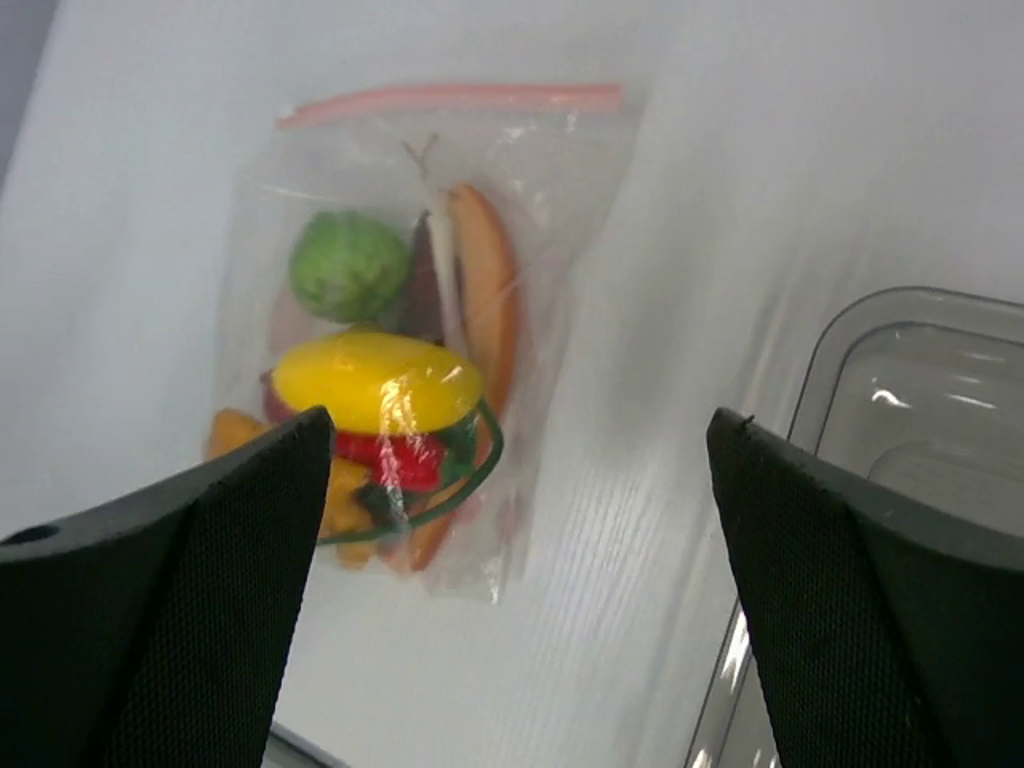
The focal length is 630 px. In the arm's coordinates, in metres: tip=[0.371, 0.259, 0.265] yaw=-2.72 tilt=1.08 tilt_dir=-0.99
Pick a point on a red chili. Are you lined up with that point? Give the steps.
Red chili: at (388, 456)
Going straight down, the gripper lands at: (635, 477)
Gap right in the picture ≈ -0.126 m
Gap up in the picture ≈ 0.010 m
Picture right, in the arm's axes = (cos(yaw), sin(yaw)) = (cos(-2.72), sin(-2.72)) = (-0.912, -0.409)
Picture up, in the arm's axes = (-sin(yaw), cos(yaw)) = (0.409, -0.912)
Move = gap right · picture right + gap up · picture up = -0.126 · (-0.912, -0.409) + 0.010 · (0.409, -0.912) = (0.119, 0.042) m
Goal = tip + move = (0.371, 0.259) + (0.119, 0.042) = (0.490, 0.301) m
Distance to move = √(0.119² + 0.042²) = 0.126 m
Lined up (within 0.02 m)? 0.126 ≥ 0.02, so no
